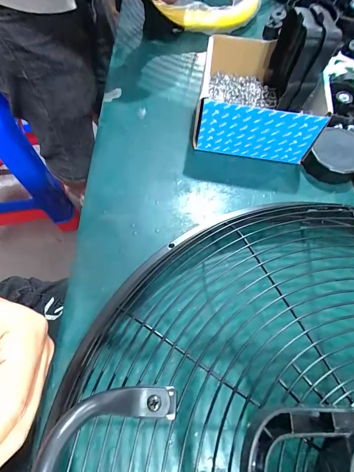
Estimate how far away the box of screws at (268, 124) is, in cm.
32.8
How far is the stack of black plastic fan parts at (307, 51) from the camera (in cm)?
28.9
